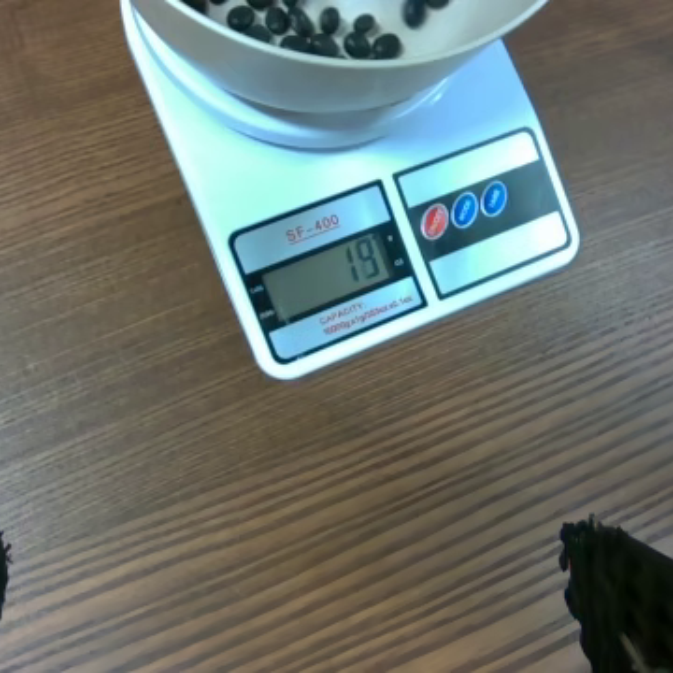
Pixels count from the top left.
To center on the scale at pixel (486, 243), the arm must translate right.
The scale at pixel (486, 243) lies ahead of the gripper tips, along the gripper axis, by 17.6 centimetres.
